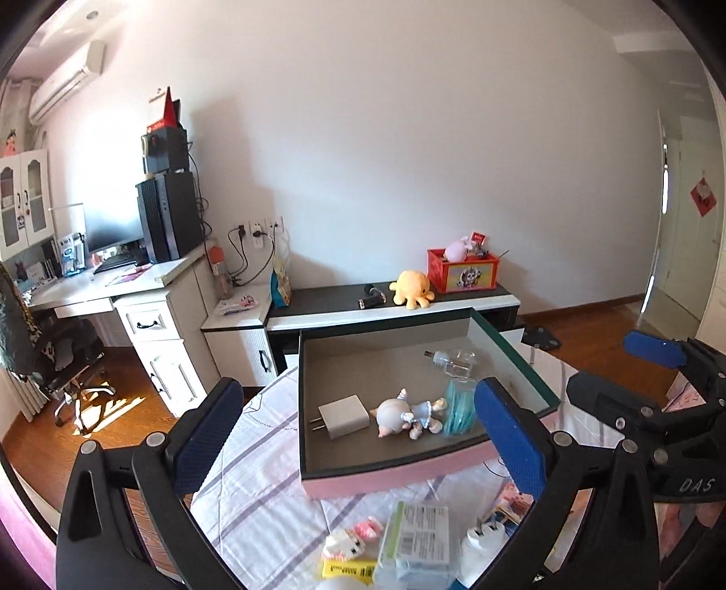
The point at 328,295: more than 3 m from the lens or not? No.
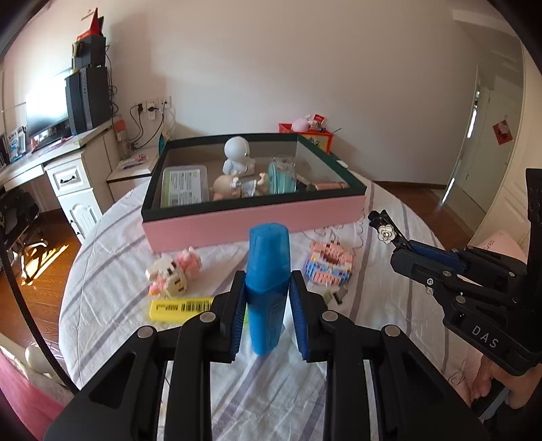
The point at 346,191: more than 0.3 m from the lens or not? No.
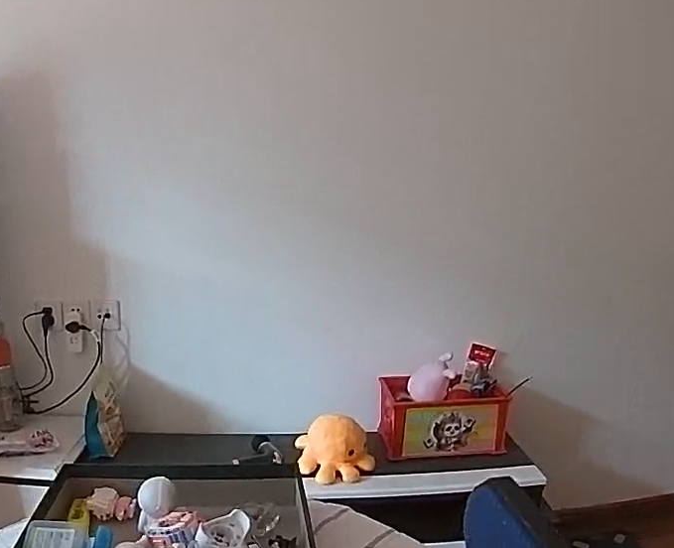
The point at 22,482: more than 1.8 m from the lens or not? No.
